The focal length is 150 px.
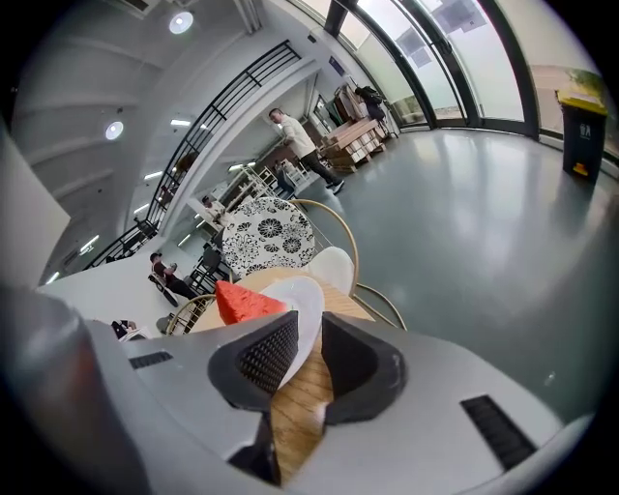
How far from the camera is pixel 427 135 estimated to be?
1621mm

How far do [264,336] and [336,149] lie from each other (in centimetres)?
267.7

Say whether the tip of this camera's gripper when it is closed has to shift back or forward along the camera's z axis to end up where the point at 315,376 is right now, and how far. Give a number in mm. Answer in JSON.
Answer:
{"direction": "back", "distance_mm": 22}

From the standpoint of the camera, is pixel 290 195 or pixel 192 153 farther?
pixel 192 153

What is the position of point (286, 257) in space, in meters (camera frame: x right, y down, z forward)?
(-0.101, 0.067, 0.628)

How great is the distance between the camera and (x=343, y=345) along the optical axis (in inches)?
3.01

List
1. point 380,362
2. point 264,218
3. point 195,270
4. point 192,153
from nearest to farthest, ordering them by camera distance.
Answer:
point 380,362 → point 264,218 → point 195,270 → point 192,153

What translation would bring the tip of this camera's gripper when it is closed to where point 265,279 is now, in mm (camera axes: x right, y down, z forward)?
(-67, 9, 126)

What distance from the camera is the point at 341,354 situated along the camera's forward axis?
0.077 metres

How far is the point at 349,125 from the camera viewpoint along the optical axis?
226.3 centimetres

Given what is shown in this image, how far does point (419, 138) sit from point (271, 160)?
17.020 ft

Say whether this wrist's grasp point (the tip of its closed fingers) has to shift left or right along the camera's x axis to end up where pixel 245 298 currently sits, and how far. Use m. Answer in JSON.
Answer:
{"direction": "left", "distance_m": 0.048}

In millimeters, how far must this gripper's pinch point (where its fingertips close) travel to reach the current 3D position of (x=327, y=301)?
34

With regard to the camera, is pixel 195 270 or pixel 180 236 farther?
pixel 180 236

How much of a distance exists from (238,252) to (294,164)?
5880 millimetres

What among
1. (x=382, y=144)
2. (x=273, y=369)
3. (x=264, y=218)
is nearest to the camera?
(x=273, y=369)

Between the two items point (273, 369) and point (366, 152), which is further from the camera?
point (366, 152)

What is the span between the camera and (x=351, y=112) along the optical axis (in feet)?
6.964

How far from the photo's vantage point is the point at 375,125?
1913 millimetres

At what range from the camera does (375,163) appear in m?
2.031

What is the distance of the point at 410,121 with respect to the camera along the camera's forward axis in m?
1.867

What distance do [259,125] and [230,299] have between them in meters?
4.947

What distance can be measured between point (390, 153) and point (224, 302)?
107.73 inches

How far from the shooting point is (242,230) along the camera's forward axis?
0.582 metres

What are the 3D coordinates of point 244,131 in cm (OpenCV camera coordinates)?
(-173.0, -293.0, 311.6)

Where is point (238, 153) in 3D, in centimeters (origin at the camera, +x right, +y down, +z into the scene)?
(-230.8, -287.4, 402.8)

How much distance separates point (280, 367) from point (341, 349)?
4.5 cm
